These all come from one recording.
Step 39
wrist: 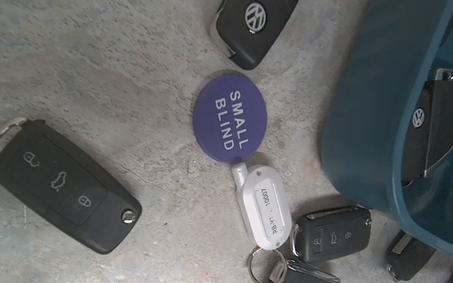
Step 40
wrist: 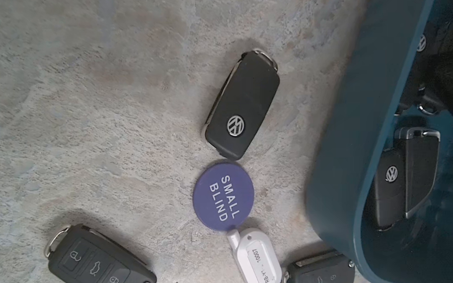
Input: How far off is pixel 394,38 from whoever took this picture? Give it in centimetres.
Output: Pixel 394,38 sits about 19.2cm away.
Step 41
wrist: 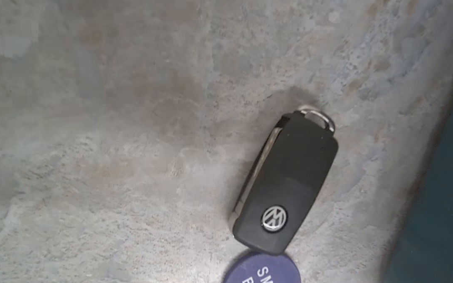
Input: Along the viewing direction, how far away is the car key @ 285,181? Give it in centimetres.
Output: The camera is 13.0cm from the car key @ 285,181.
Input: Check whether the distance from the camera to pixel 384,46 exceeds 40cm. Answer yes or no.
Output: No
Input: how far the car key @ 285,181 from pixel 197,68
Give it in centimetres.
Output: Just about 6.1cm.
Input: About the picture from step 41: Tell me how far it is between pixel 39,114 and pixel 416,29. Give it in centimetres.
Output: Roughly 17.7cm.
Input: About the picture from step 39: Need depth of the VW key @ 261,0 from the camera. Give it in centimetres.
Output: Depth: 15.7cm.
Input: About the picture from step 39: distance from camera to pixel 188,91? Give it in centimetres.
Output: Around 15.8cm.
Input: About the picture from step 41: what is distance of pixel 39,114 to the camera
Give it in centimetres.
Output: Pixel 39,114 sits about 11.6cm away.
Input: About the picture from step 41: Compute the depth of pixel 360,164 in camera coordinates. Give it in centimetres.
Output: I'd estimate 15.5cm.
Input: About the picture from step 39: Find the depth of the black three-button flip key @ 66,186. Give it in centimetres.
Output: Approximately 12.1cm.
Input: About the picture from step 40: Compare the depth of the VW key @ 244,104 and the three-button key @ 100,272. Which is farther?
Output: That would be the VW key.
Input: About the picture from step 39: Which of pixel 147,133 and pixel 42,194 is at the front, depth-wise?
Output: Pixel 42,194 sits closer.
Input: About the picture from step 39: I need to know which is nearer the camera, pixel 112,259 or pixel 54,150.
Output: Pixel 54,150, I think.
